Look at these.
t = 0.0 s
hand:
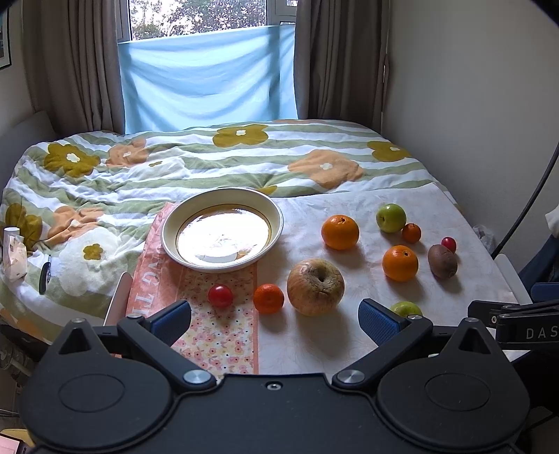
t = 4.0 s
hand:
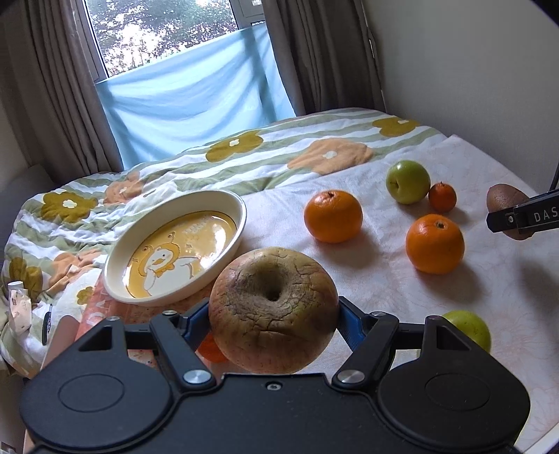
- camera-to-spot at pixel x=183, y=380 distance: 5.9 centimeters.
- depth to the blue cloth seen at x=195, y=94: 132.0 centimeters.
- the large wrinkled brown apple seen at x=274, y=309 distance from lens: 11.2 centimeters.
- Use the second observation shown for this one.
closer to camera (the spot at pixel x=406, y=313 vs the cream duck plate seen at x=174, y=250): The spot at pixel x=406, y=313.
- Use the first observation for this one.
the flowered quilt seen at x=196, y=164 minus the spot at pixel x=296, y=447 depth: 95.4 centimeters.
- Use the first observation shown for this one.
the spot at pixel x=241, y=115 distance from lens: 154.0 centimeters.
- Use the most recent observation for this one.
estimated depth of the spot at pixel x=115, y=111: 124.6 centimeters.
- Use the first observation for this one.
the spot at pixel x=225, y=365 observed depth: 27.8 centimeters.
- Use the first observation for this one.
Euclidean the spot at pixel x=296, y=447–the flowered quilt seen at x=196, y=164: 106.8 centimeters.
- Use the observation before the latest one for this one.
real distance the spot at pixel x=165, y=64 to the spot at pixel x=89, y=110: 54.3 centimeters.
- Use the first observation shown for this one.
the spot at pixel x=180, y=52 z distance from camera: 118.4 centimeters.
